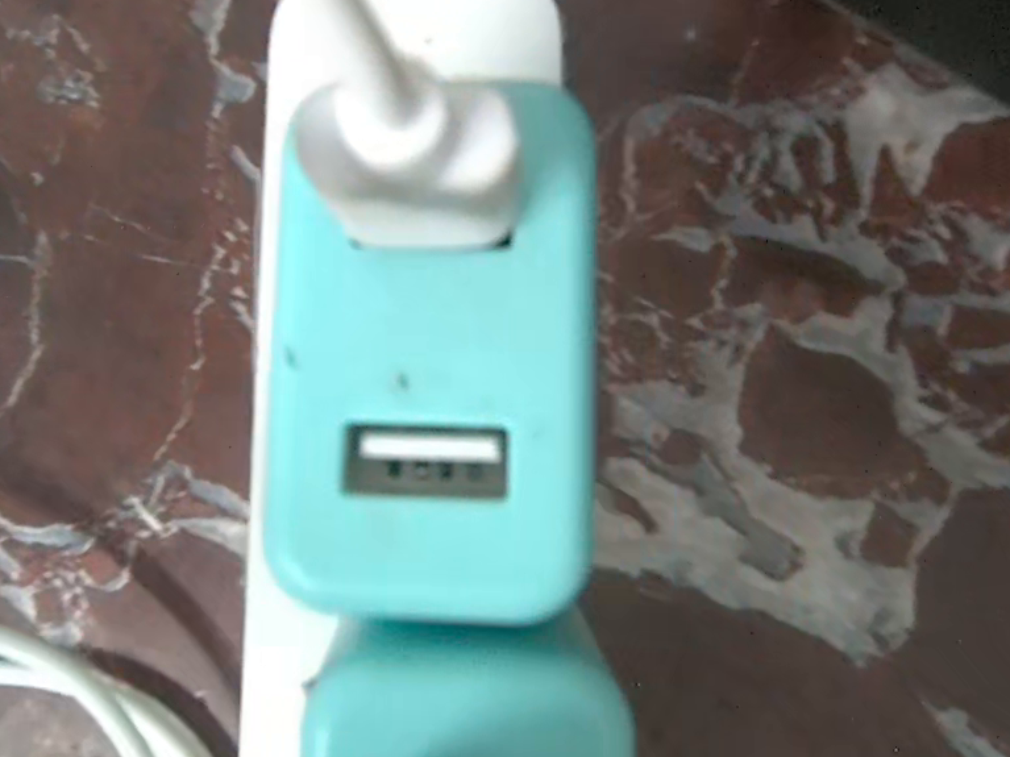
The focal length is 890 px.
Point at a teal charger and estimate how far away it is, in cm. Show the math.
Location: (432, 354)
Edges: (273, 344), (594, 358)
Apparent size = √((594 - 273)² + (358 - 344)²) = 321 px
True size ≈ 2.5 cm
Distance = focal length · true size / apparent size = 890 · 2.5 / 321 = 6.9 cm
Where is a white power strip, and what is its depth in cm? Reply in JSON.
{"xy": [466, 20], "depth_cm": 12.1}
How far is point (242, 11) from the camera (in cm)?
15.5
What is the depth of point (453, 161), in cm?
6.3
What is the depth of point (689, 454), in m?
0.136
